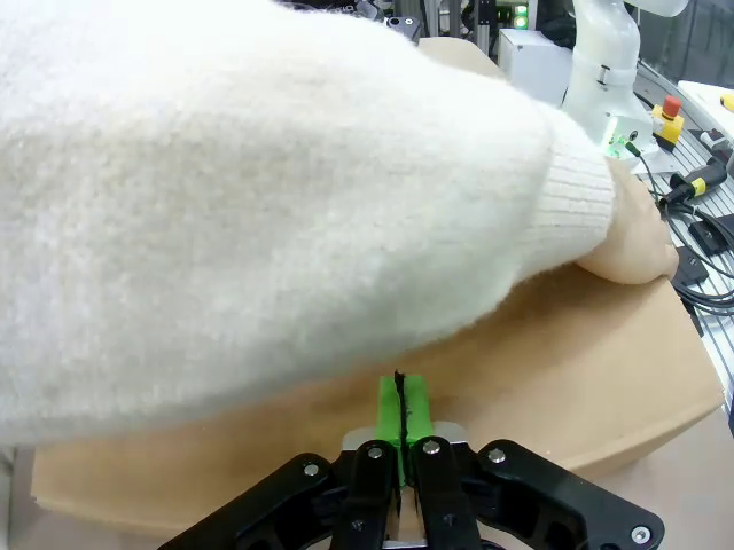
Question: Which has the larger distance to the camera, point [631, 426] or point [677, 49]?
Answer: point [677, 49]

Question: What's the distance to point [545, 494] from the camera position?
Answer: 77 millimeters

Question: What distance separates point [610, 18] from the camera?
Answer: 458 millimeters

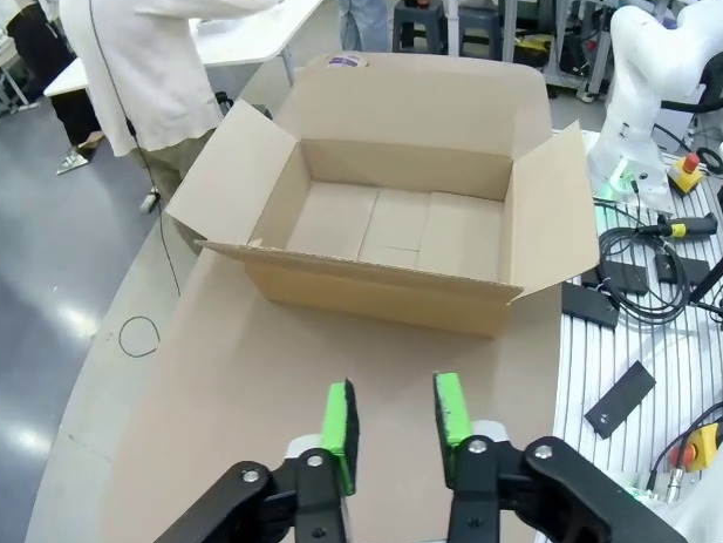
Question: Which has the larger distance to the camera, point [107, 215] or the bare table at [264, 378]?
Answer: point [107, 215]

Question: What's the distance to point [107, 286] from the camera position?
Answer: 1860 millimeters

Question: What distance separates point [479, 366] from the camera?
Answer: 553 millimeters

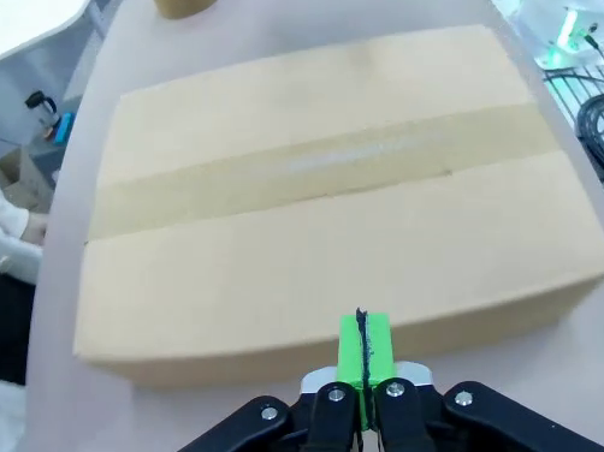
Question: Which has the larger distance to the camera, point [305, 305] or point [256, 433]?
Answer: point [305, 305]

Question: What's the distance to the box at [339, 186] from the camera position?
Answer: 281 millimeters

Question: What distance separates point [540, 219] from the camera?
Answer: 245 millimeters

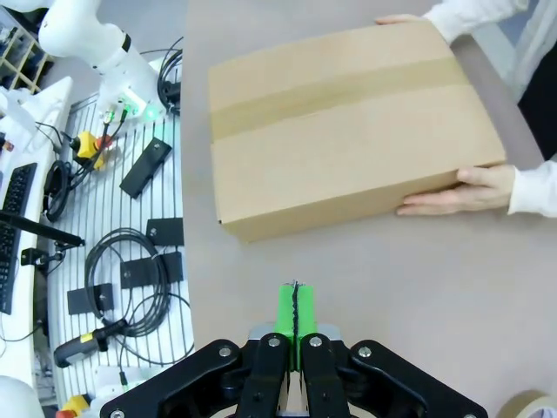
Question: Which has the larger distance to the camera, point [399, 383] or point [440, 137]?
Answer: point [440, 137]

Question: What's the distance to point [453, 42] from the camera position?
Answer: 473 millimeters

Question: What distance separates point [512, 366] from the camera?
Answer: 309 millimeters

